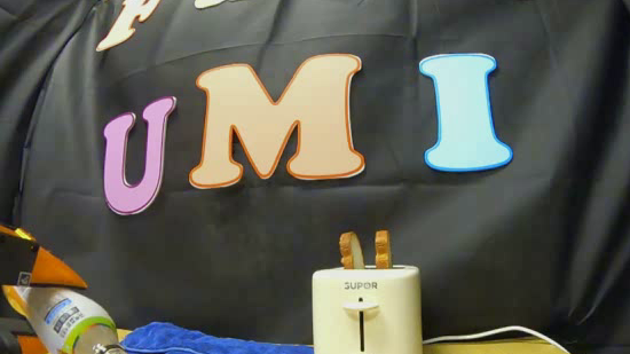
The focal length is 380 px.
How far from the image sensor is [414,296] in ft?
1.293

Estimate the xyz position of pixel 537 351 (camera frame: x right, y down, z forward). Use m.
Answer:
(0.378, 0.334, 0.480)

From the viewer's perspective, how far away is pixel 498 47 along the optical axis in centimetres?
82.1

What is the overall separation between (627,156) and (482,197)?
1.119 feet

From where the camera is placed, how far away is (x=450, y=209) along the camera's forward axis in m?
0.745

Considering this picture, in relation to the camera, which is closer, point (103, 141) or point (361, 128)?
point (361, 128)

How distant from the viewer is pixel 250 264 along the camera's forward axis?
2.693ft

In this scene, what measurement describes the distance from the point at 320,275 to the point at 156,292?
0.636 meters

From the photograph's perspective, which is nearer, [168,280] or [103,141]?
[168,280]

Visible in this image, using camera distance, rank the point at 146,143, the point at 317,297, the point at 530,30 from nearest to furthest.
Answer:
the point at 317,297 < the point at 530,30 < the point at 146,143

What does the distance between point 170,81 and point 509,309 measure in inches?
44.02

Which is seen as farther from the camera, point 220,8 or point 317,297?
point 220,8

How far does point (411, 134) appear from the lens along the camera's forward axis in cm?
81.6

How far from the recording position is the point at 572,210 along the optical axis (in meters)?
0.624

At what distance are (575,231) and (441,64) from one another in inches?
21.71

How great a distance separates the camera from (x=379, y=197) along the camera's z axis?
31.22 inches

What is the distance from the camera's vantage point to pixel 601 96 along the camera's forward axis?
64.5 centimetres

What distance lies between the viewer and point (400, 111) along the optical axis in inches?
32.96

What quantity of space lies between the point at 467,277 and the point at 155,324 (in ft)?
2.073

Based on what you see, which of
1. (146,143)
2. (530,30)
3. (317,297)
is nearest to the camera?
(317,297)

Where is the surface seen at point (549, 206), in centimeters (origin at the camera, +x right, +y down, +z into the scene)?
(47.5, 5.2, 64.2)

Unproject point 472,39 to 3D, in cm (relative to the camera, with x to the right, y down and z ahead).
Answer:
(37.7, -43.0, 84.8)

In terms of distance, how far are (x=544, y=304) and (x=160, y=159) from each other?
1015mm
